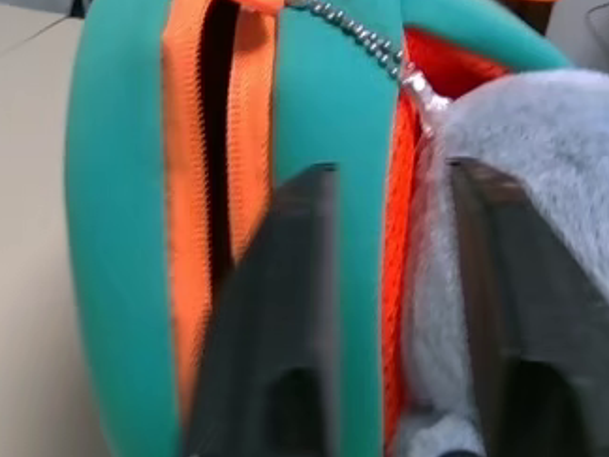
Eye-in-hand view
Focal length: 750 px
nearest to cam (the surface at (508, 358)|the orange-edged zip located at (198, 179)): surface at (508, 358)
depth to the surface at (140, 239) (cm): 17.5
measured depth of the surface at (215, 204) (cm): 18.2
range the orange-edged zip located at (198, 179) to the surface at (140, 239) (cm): 1.9
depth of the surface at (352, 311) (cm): 16.2
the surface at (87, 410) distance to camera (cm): 36.3
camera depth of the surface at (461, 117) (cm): 17.1
